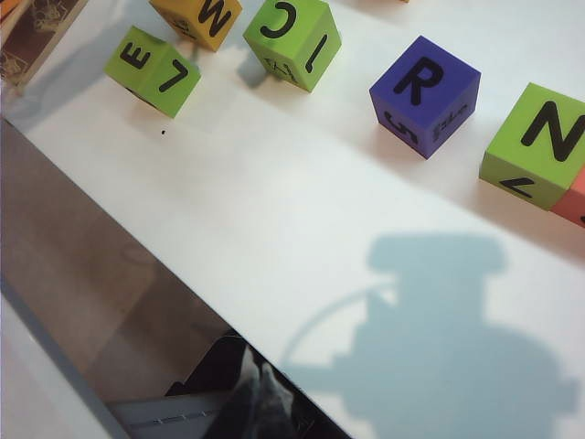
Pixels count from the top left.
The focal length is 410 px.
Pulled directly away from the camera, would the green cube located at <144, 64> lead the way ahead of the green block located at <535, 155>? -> yes
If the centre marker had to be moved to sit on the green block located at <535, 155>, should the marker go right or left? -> right
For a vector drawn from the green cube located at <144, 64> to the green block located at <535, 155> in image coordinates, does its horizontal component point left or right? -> right
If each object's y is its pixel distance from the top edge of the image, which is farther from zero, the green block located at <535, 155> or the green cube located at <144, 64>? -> the green block
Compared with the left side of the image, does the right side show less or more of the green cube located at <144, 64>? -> less
